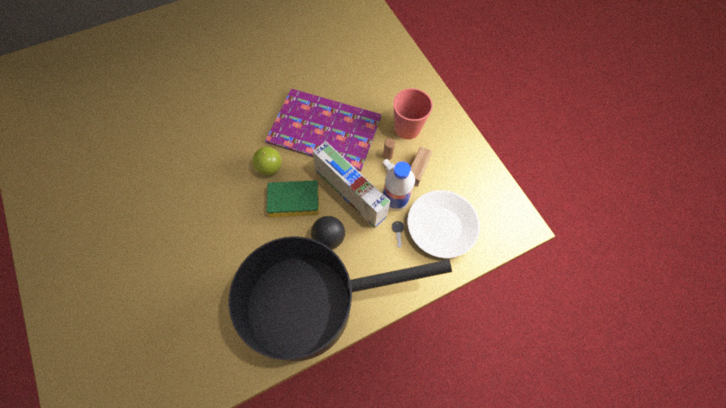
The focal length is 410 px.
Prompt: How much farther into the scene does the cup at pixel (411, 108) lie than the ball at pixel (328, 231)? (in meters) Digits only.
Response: 0.154

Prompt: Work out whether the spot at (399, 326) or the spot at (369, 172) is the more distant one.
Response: spot at (399, 326)

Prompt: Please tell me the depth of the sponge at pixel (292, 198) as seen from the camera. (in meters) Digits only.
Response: 0.828

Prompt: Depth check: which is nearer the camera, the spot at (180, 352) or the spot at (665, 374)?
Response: spot at (180, 352)

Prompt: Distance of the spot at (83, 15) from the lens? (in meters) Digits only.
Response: 1.000

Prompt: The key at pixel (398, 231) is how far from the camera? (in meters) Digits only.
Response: 0.834

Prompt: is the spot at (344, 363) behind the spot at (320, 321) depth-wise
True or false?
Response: True

